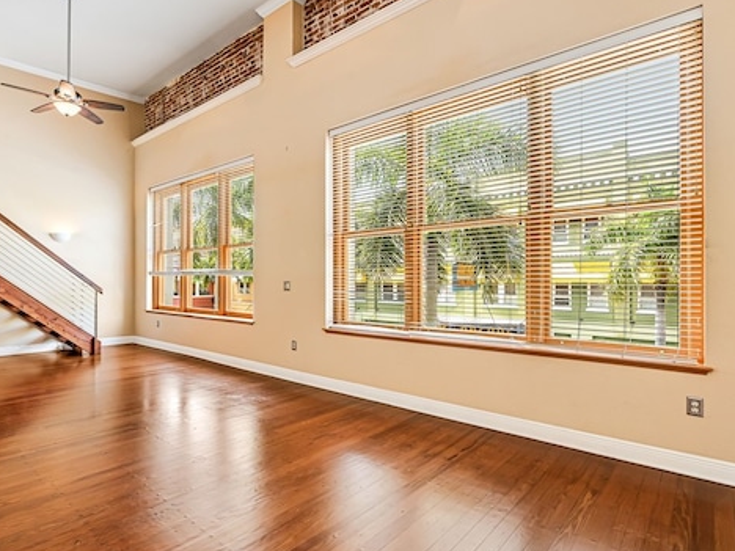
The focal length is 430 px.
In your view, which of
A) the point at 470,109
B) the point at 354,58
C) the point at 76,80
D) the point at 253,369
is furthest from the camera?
the point at 76,80

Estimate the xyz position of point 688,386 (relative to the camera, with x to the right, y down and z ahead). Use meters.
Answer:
(1.87, 0.66, 2.69)

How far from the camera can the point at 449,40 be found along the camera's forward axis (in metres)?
3.67

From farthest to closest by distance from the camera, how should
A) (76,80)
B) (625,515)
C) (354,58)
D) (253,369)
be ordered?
1. (76,80)
2. (253,369)
3. (354,58)
4. (625,515)

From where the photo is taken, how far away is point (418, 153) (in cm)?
395

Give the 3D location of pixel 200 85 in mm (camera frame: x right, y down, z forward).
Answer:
(-2493, -2802, 6341)

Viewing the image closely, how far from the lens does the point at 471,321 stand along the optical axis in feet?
11.9

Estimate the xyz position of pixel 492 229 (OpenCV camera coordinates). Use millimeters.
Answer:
(963, -350, 3509)

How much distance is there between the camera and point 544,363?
125 inches

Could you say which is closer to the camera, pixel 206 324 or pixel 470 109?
pixel 470 109

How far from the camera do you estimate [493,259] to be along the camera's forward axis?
11.5 feet

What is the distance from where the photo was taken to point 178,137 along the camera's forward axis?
6551 millimetres

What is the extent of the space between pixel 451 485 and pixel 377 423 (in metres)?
1.11

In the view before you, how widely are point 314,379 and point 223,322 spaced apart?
1839 mm

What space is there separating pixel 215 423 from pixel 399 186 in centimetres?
262

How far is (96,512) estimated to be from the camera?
1.98 metres

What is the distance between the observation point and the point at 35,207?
6282 mm

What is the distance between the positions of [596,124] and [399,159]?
160 cm

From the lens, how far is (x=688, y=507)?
2.28m

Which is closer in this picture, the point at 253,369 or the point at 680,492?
the point at 680,492

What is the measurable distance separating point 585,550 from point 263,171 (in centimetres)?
463

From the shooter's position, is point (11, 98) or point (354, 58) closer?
point (354, 58)

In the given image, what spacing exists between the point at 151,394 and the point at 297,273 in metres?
1.92
